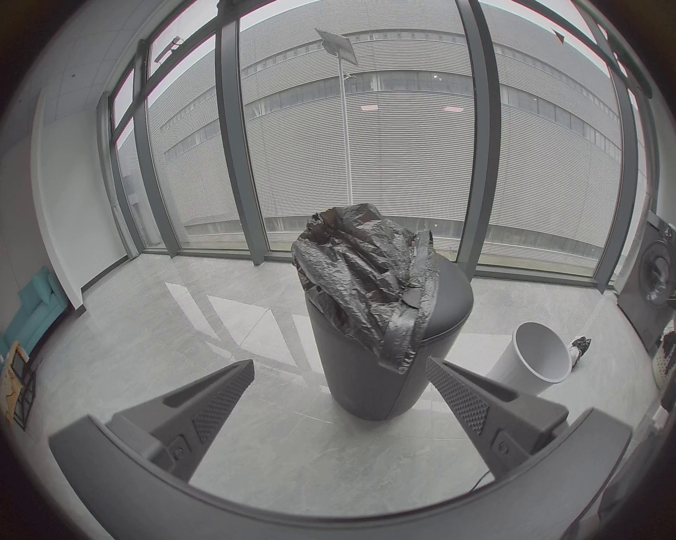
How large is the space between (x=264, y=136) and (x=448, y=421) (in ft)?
5.47

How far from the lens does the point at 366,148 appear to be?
2.894 ft

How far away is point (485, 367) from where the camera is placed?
20.85 inches

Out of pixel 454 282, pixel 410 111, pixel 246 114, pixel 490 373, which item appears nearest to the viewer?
pixel 454 282

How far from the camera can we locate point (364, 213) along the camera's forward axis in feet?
1.05

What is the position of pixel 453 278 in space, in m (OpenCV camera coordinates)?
(0.206, 0.014, 0.296)

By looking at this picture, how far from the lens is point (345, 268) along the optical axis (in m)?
0.26

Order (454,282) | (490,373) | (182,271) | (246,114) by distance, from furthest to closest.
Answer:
(182,271)
(246,114)
(490,373)
(454,282)

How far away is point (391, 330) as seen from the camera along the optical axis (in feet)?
0.63

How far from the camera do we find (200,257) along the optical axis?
1.62 metres

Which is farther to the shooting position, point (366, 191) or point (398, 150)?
point (366, 191)

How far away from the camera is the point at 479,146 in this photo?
26.31 inches

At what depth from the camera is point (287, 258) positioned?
1336 mm

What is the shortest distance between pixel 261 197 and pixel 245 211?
0.523ft

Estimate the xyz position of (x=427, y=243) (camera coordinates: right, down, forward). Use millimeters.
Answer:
(188, -58, 363)

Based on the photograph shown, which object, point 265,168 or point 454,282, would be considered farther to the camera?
point 265,168

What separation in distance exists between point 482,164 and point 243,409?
1.46 meters

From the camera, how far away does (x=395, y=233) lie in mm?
359

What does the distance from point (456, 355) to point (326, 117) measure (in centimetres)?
132.8

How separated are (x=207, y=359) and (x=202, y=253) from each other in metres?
1.40

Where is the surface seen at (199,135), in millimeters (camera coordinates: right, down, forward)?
(-1126, -1093, 1024)

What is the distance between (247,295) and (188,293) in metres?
0.56

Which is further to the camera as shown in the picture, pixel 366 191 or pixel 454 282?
pixel 366 191
